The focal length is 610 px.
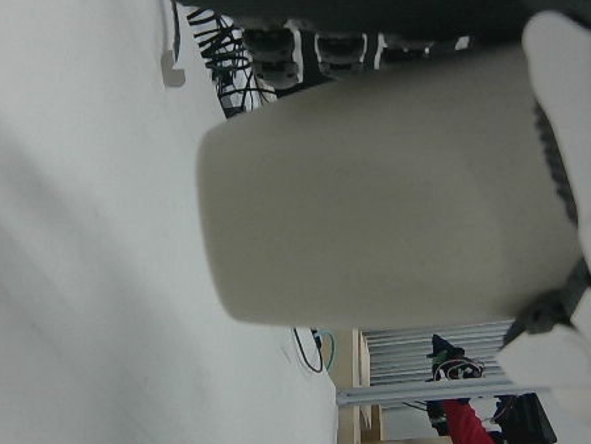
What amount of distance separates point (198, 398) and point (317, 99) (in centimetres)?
49.4

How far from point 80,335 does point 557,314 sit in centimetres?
35.7

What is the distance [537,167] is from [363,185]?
0.108 feet

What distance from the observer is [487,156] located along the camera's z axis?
0.111 metres

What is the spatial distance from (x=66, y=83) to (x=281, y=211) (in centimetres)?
33.7

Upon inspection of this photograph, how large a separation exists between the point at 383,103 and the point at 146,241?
41.2 cm

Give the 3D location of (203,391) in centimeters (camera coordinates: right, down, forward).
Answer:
(-8.6, 15.9, 59.0)

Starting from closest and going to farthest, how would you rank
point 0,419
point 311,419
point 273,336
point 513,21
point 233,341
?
point 513,21
point 0,419
point 233,341
point 273,336
point 311,419

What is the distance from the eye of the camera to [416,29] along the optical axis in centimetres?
9.5

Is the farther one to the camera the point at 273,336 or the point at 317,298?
the point at 273,336

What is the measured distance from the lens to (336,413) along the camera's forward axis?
46.90 inches

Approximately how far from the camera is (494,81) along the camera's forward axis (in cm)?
11.1

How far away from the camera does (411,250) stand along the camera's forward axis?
11.8 cm

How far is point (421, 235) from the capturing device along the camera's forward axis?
0.117m

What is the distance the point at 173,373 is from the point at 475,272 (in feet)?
1.483

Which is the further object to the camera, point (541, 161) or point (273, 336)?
point (273, 336)

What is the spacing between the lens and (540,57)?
75 millimetres

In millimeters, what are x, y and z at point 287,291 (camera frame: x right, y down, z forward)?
(-2, 15, 132)

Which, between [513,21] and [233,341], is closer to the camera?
[513,21]

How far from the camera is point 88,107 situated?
0.439 m

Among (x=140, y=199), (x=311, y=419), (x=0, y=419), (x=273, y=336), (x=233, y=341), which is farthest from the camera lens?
(x=311, y=419)

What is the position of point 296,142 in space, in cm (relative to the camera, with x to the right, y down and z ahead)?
(0.0, -1.6, 12.6)

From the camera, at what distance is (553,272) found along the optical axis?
111 mm
